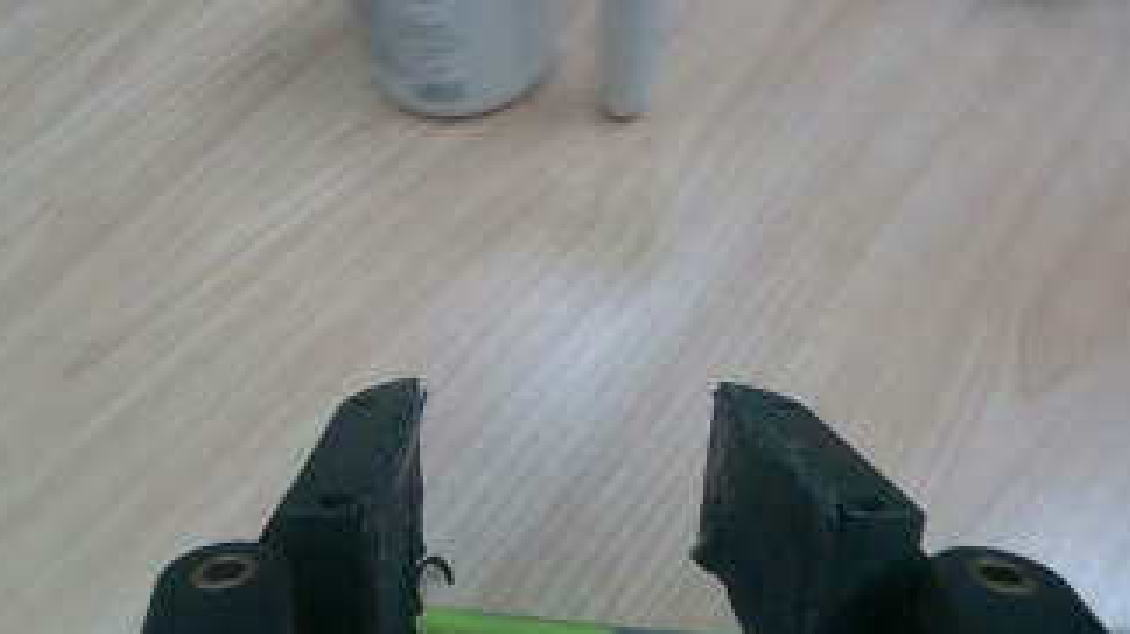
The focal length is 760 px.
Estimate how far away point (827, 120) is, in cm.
25.1
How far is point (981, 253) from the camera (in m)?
0.221
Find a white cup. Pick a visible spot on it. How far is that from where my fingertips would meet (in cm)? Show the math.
Where the fingertips would meet: at (561, 471), depth ≈ 11.4 cm
White cup: at (463, 50), depth ≈ 24.1 cm
Forward = object depth − fingertip depth = 24.1 − 11.4 = 12.7 cm
Right of the fingertips ≈ -2.0 cm
Down from the fingertips ≈ -12.5 cm
Total distance = √(forward² + right² + down²) = √(12.7² + (-2.0)² + (-12.5)²) = 17.9 cm
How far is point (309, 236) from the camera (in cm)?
25.1
